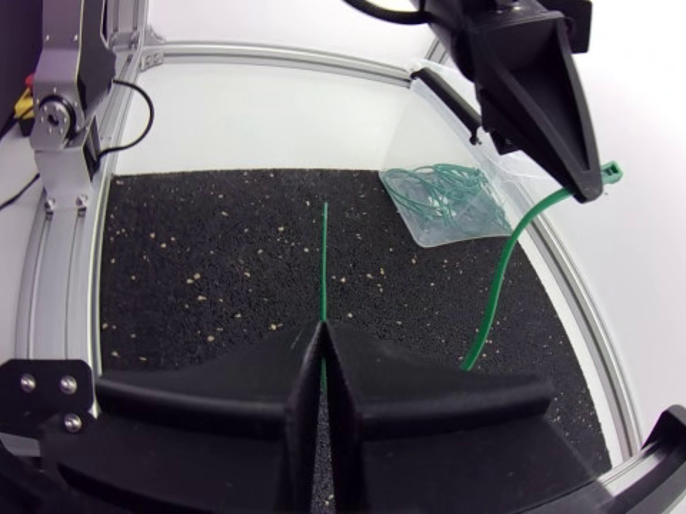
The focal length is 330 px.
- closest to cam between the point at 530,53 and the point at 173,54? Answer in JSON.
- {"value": "point at 530,53"}
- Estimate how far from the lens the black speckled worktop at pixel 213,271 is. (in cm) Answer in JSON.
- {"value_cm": 28.9}
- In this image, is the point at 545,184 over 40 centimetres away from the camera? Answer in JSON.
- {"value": true}
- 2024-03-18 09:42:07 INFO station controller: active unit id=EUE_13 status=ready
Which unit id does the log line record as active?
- EUE_13
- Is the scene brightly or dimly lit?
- Brightly lit
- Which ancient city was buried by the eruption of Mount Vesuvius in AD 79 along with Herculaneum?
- Pompeii
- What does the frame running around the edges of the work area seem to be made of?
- It seems to be made of silvery metal, probably aluminium.
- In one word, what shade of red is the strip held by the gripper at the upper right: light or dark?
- Green
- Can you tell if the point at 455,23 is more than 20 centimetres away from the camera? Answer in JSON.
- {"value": false}
